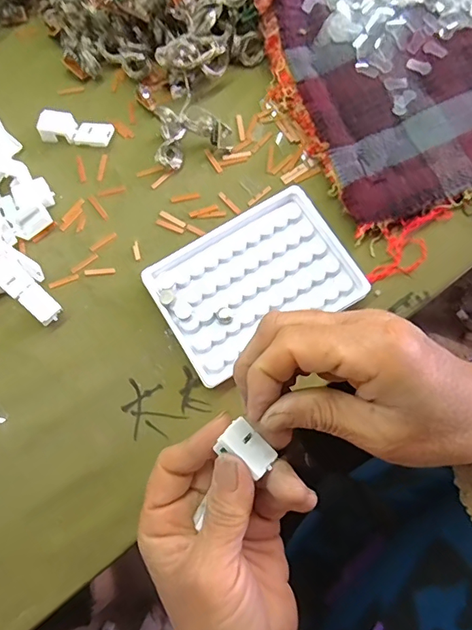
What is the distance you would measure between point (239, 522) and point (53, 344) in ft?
0.615

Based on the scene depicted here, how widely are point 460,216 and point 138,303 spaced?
242 mm

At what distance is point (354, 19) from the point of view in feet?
1.264

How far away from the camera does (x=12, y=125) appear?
376 mm

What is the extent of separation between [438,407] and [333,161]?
216 millimetres

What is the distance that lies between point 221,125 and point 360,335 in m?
0.230

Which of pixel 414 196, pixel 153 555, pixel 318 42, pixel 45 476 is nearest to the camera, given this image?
pixel 153 555

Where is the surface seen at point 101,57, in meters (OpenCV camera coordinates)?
(-0.107, -0.202, 0.387)

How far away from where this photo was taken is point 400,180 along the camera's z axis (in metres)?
0.350

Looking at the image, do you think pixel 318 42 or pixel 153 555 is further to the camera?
pixel 318 42

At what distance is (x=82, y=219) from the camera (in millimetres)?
356

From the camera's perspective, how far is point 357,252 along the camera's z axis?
35.1 centimetres

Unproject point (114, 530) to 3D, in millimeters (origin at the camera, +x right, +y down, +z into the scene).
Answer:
(-78, 138, 292)

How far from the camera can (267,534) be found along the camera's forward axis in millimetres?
248

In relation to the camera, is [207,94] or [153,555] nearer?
[153,555]

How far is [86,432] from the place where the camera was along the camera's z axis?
310 millimetres

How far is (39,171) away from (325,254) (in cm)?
22.5

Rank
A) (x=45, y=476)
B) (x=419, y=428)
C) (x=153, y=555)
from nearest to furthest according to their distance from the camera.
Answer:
(x=419, y=428) < (x=153, y=555) < (x=45, y=476)

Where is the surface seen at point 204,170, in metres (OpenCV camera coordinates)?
(-0.024, -0.108, 0.369)

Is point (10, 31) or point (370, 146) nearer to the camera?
point (370, 146)

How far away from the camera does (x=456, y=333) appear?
1117 millimetres

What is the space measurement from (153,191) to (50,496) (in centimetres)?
22.7

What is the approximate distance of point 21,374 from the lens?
1.050 ft
